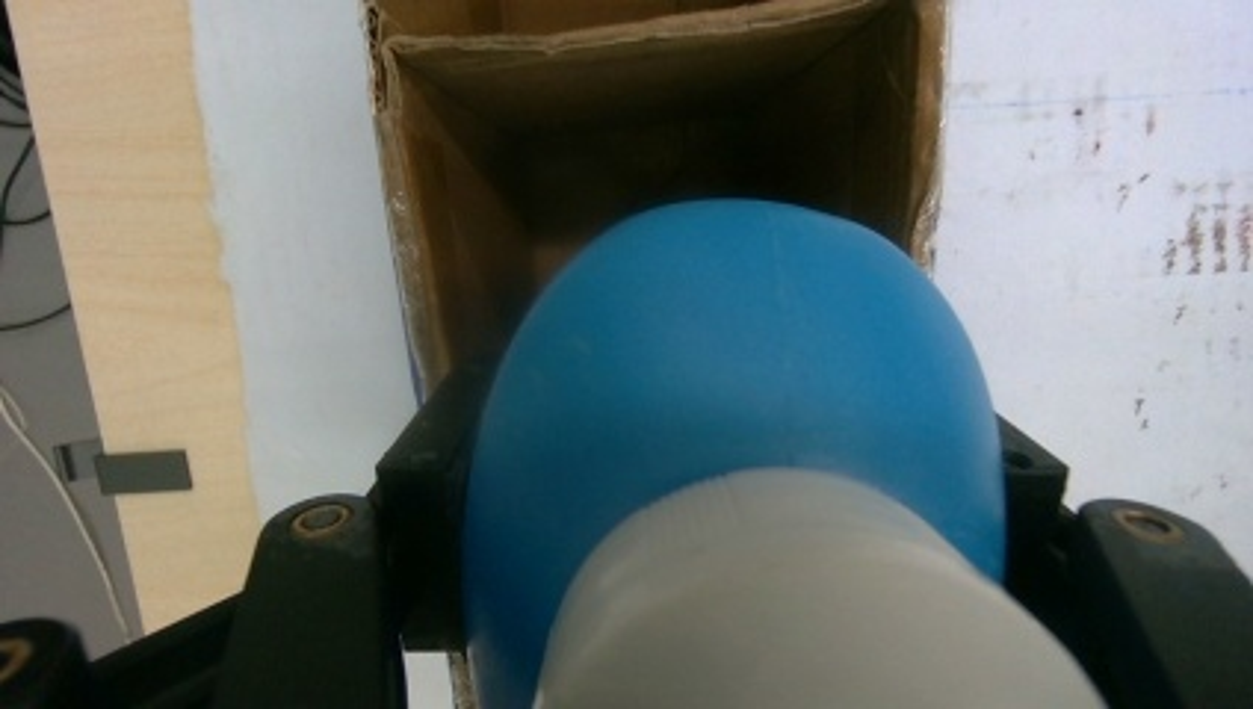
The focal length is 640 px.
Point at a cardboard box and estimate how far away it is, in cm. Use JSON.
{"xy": [775, 98], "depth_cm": 21.2}
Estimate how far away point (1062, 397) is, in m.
0.30
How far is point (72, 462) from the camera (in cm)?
34.0
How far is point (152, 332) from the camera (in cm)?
30.3
